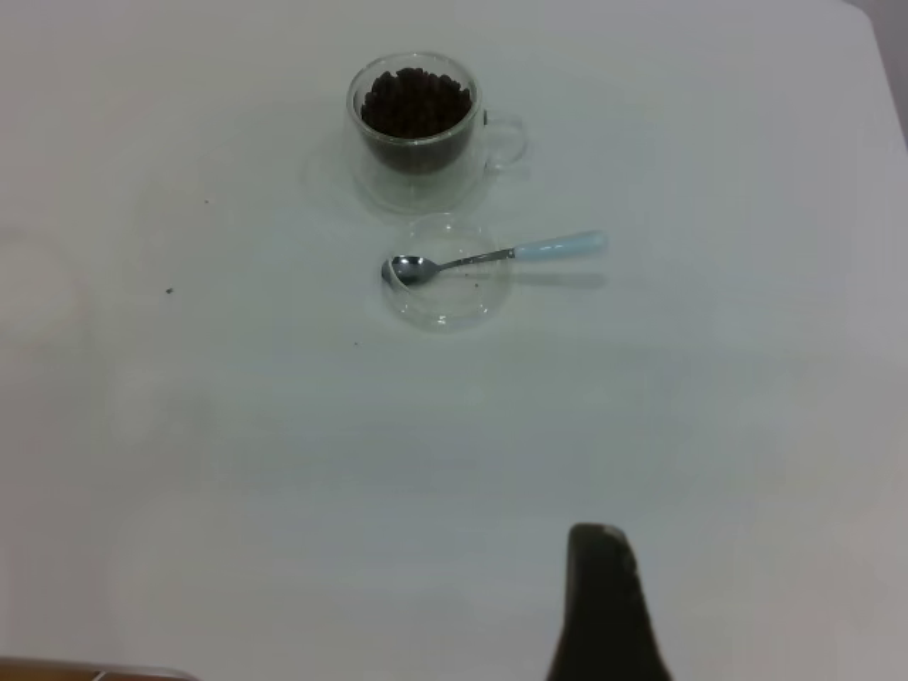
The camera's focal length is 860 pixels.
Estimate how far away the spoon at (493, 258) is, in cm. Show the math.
Real size: about 15.1 cm
Opposite edges: (381, 273), (605, 245)
Apparent size = sqrt((605 - 381)^2 + (273 - 245)^2) = 226 px
Distance = focal length * real size / apparent size = 860 * 15.1 / 226 = 57.5 cm
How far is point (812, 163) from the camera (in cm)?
61.7
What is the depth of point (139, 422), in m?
0.523
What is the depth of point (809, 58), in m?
0.674
